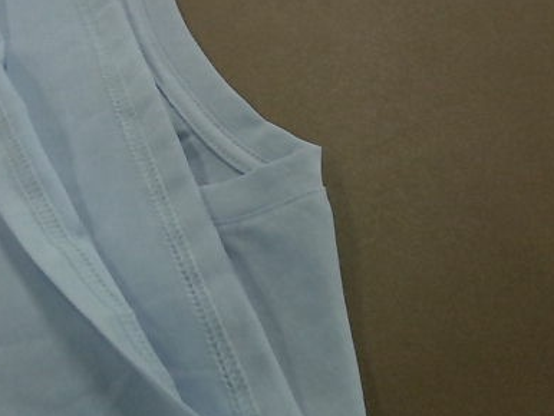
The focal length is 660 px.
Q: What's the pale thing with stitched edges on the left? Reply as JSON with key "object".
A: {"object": "garment"}
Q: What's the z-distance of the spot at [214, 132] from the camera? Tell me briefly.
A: Close to 26.8 cm.
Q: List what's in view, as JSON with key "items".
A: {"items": ["light blue garment", "brown surface"]}
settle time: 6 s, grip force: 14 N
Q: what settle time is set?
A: 6 s
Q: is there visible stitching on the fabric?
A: Yes, along the seams
